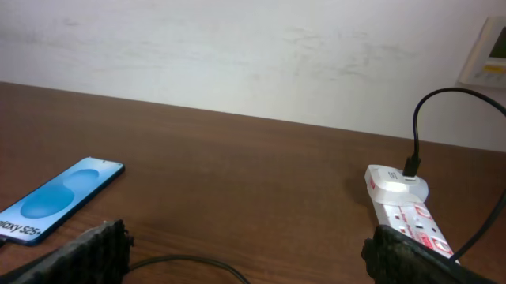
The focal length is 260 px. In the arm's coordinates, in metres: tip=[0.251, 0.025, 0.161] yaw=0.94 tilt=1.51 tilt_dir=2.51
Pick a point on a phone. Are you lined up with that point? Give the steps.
Phone: at (34, 216)
Spot straight below the gripper: below the picture
Offset right in the picture ≈ -0.246 m
Offset up in the picture ≈ 0.151 m
Picture right, in the arm's axes = (cos(yaw), sin(yaw)) = (cos(0.94), sin(0.94)) = (0.590, 0.808)
Picture up, in the arm's axes = (-sin(yaw), cos(yaw)) = (-0.808, 0.590)
Move = offset right × picture right + offset up × picture up = -0.246 × (0.590, 0.808) + 0.151 × (-0.808, 0.590) = (-0.267, -0.110) m
New position = tip + move = (0.251, 0.025) + (-0.267, -0.110) = (-0.016, -0.085) m
Length of the move = √((-0.267)² + (-0.110)²) = 0.289 m
Lined up (within 0.02 m)? 0.289 ≥ 0.02, so no
